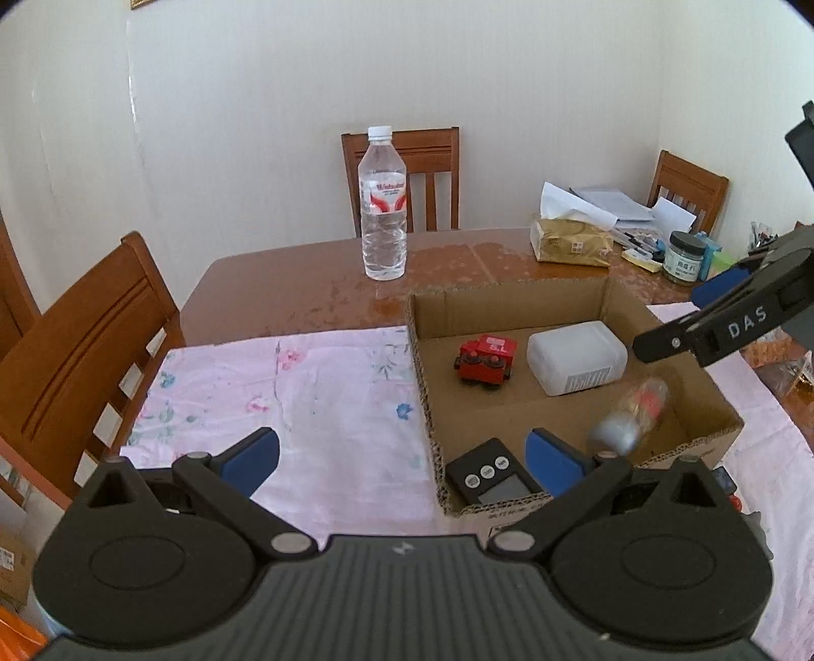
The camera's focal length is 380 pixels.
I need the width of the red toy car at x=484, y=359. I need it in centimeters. 5.1 cm.
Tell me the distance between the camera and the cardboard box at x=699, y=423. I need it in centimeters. 25.6 cm.
